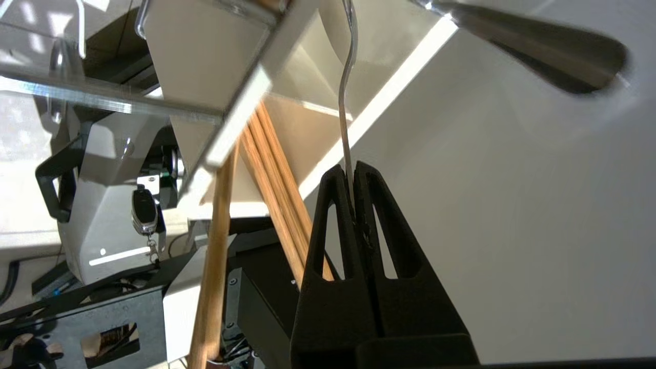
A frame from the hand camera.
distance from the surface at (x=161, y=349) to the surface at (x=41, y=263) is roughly 34 in
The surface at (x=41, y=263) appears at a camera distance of 39 in.
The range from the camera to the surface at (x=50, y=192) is 22 in.
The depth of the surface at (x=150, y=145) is 21 in.
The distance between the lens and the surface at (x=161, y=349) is 17 in.
